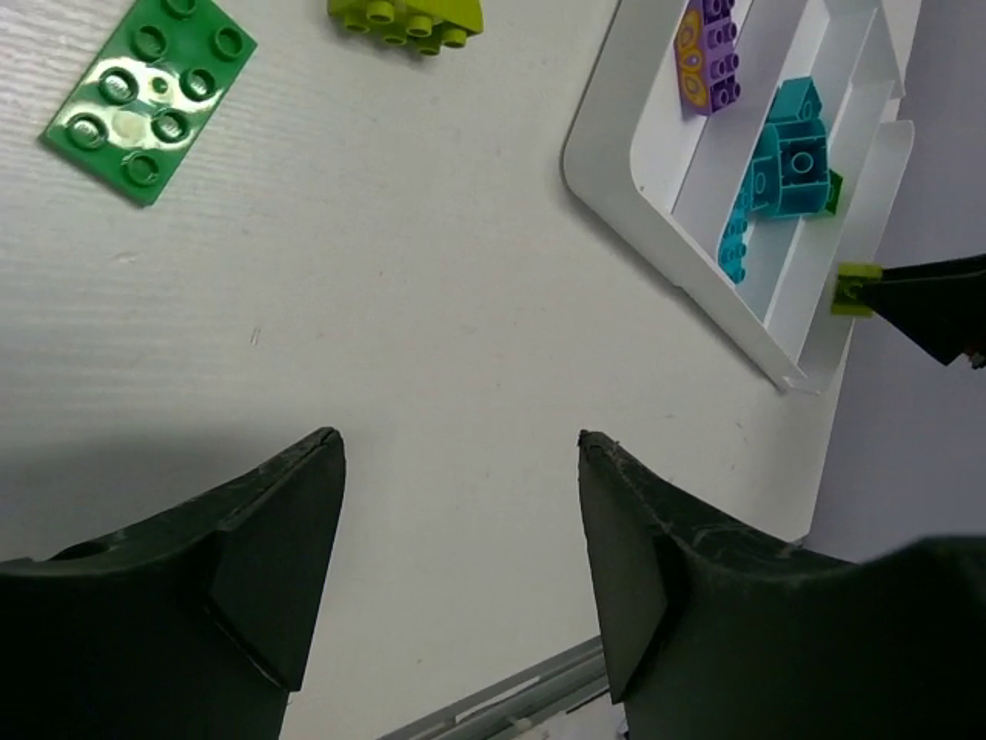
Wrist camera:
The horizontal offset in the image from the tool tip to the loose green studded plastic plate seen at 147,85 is 94 mm to the left.
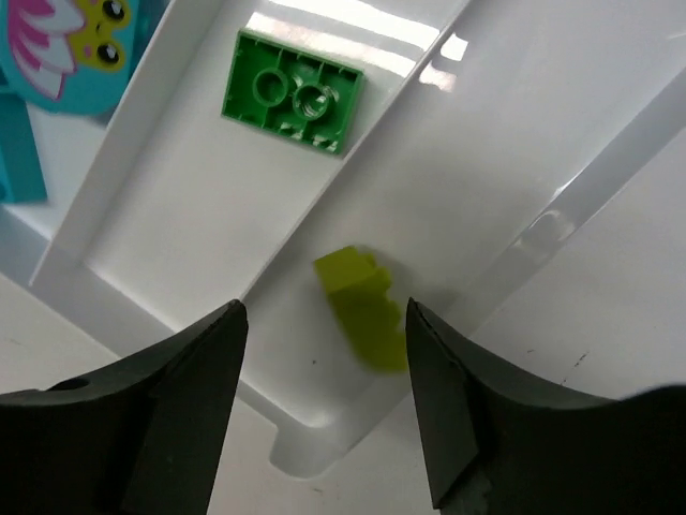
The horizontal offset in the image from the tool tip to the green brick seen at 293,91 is 13 mm to the left.
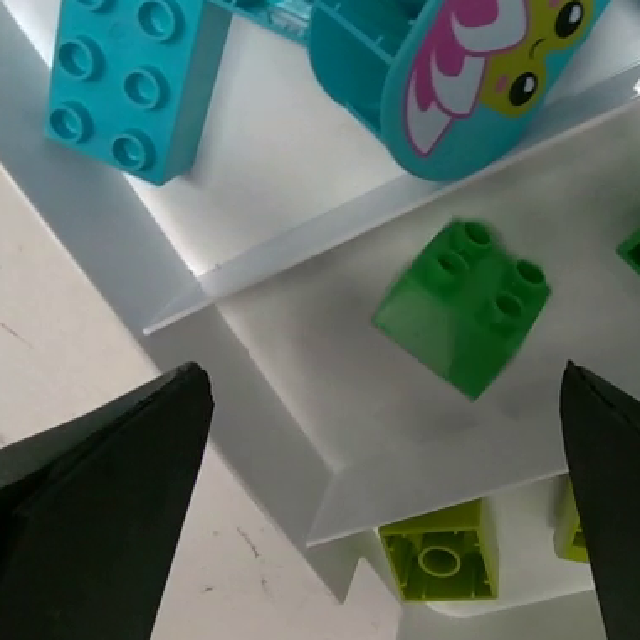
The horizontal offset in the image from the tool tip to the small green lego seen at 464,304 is 18 mm to the right.
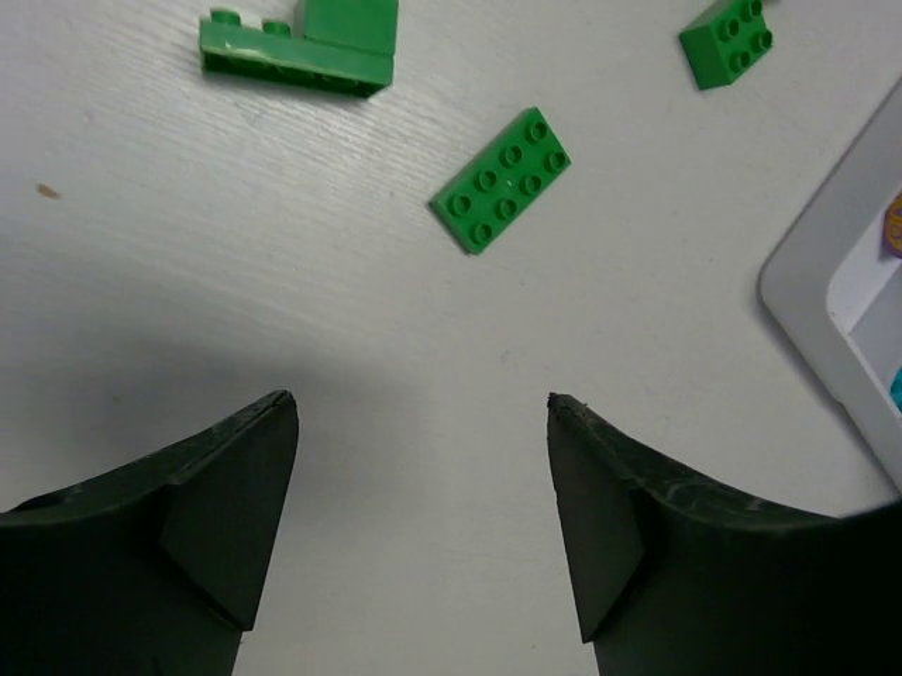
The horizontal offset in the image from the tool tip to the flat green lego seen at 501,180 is 31 mm to the right.
